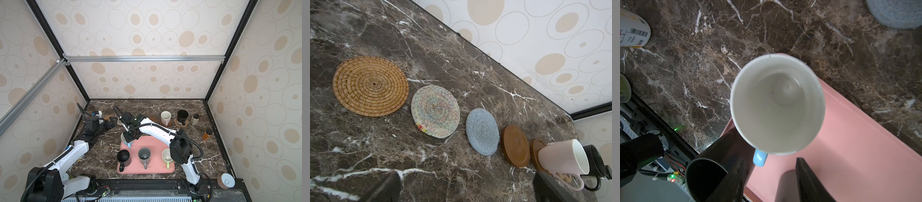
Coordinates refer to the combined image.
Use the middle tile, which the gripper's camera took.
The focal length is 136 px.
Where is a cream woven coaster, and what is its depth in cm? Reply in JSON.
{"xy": [435, 111], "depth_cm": 27.7}
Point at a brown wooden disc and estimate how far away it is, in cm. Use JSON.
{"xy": [516, 146], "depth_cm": 38.1}
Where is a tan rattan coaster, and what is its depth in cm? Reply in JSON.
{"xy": [370, 86], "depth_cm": 22.8}
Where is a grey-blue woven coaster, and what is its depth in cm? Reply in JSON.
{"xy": [482, 131], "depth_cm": 33.0}
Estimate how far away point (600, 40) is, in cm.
44.1
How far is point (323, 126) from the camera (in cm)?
18.2
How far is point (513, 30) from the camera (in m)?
0.44
